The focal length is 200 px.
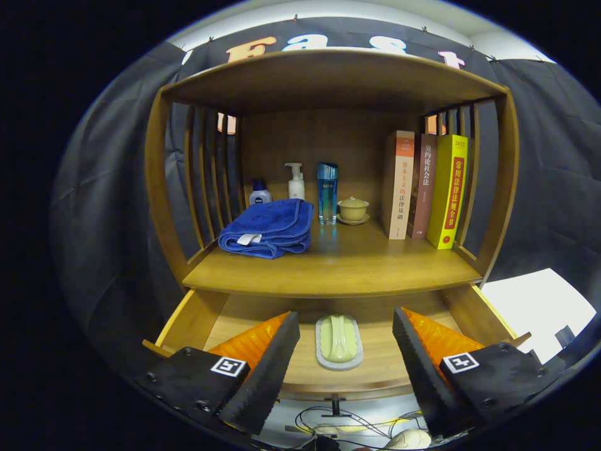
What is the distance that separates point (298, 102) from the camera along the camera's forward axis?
1.392 ft

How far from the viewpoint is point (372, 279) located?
0.295m

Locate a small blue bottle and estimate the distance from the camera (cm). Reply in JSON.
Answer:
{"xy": [260, 192], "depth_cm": 56.5}

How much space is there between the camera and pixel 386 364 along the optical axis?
23.5cm

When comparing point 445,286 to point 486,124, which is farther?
point 486,124

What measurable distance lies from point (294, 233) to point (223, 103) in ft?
1.229

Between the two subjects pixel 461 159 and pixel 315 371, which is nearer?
pixel 315 371

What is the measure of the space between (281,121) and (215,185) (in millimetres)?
278

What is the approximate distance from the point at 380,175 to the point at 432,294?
1.298 ft

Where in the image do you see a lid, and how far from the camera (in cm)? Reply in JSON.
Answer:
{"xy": [353, 202], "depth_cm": 51.7}

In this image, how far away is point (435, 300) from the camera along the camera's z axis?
1.158 feet

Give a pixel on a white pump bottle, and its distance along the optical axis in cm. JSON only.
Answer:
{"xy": [295, 181], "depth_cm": 54.5}

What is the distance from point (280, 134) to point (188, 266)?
451 mm

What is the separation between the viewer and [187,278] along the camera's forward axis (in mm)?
331

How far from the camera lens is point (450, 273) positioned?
27.3cm

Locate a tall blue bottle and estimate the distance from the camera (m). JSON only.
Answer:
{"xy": [327, 193], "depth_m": 0.525}

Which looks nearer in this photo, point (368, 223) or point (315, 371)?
point (315, 371)

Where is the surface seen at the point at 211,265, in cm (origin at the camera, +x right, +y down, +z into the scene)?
(-17.9, 8.6, 37.4)

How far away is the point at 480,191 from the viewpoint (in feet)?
2.083

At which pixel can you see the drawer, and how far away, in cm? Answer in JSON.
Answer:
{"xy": [374, 366], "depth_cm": 23.8}

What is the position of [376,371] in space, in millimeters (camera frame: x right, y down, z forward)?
(105, 265, 227)

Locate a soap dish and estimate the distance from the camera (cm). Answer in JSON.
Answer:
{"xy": [339, 342], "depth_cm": 27.3}

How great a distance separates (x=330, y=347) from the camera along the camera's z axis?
27.2cm
